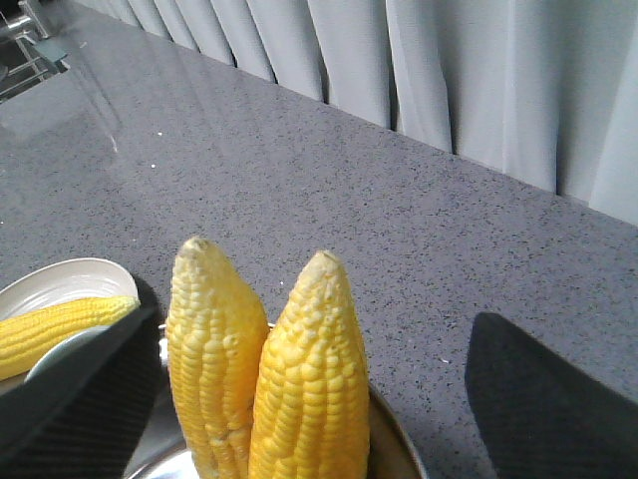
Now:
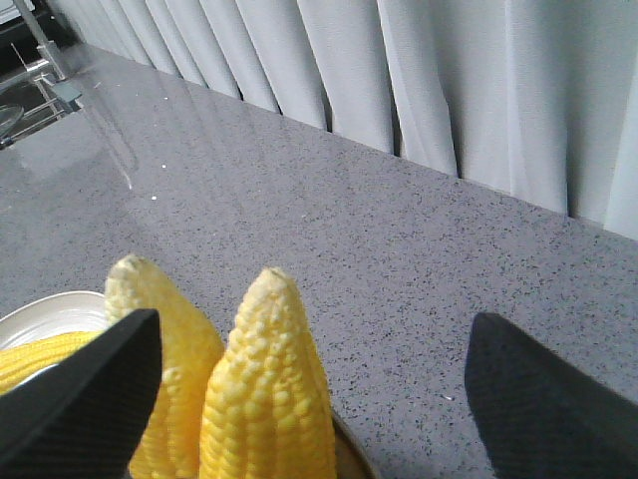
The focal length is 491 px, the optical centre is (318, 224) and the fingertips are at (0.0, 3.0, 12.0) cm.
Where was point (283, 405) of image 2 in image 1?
[334, 367]
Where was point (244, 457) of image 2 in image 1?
[300, 410]
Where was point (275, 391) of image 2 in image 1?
[327, 355]
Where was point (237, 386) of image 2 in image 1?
[295, 351]
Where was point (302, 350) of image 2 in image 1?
[348, 321]
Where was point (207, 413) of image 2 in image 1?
[265, 373]
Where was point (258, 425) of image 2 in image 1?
[313, 384]
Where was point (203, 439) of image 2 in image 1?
[260, 395]
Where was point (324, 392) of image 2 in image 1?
[364, 357]
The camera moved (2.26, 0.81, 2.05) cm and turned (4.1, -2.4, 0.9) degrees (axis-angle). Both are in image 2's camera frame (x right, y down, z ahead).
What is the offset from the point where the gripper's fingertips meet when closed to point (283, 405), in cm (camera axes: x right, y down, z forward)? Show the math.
Match in image 1: (334, 367)
Lens distortion: small
Corrected for the turn = (334, 367) rotated by (-4.1, 2.4, -0.9) degrees = (358, 406)
Disparity in x = 358 − 283 = 75 px
Pixels from centre = 358 − 318 = 40 px
Depth = (focal length × move right − pixels from centre × move ahead) / disparity = (491 × 2.26 − 40 × 2.05) / 75 = (1109.66 − 82) / 75 = 1027.66 / 75 = 13.7 cm
Right of the camera = (x − centre x) × depth / focal length = (283 − 318) × 13.7 / 491 = -1.0 cm
Down from the camera = (y − centre y) × depth / focal length = (405 − 224) × 13.7 / 491 = 5.1 cm
From the fingertips = (right, down, depth) − fingertips = (-1.0, 5.1, 13.7) − (0.0, 3.0, 12.0) = (-1.0, 2.1, 1.7) cm
If I closed now, would that point be between the fingertips? no
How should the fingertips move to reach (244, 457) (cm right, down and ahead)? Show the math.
Match in image 1: (300, 410)
Lens distortion: small
Corrected for the turn = (300, 410) rotated by (-4.1, 2.4, -0.9) degrees = (324, 451)
Disparity in x = 324 − 244 = 80 px
Pixels from centre = 324 − 318 = 6 px
Depth = (focal length × move right − pixels from centre × move ahead) / disparity = (491 × 2.26 − 6 × 2.05) / 80 = (1109.66 − 12.3) / 80 = 1097.36 / 80 = 13.7 cm
Right of the camera = (x − centre x) × depth / focal length = (244 − 318) × 13.7 / 491 = -2.1 cm
Down from the camera = (y − centre y) × depth / focal length = (457 − 224) × 13.7 / 491 = 6.5 cm
From the fingertips = (right, down, depth) − fingertips = (-2.1, 6.5, 13.7) − (0.0, 3.0, 12.0) = (-2.1, 3.5, 1.7) cm
If I closed now, would that point be between the fingertips? no
